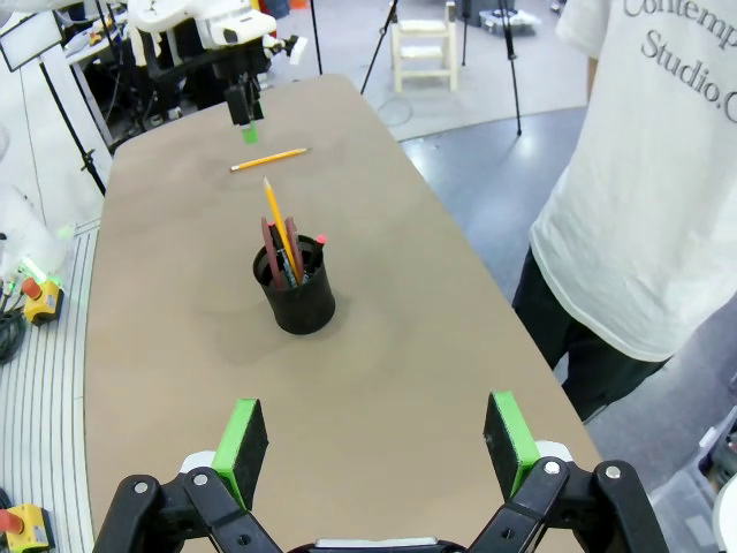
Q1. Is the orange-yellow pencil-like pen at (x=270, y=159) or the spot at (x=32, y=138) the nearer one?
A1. That's the orange-yellow pencil-like pen at (x=270, y=159).

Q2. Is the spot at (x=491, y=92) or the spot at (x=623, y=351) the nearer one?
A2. That's the spot at (x=623, y=351).

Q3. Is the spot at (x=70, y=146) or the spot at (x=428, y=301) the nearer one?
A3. That's the spot at (x=428, y=301).

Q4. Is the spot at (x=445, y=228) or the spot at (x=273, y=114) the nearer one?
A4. That's the spot at (x=445, y=228).

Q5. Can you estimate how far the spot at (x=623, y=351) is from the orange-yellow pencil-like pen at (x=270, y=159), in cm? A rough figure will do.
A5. 71 cm or so.

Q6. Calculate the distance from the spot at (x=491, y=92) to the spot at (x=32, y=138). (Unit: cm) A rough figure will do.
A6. Close to 275 cm.

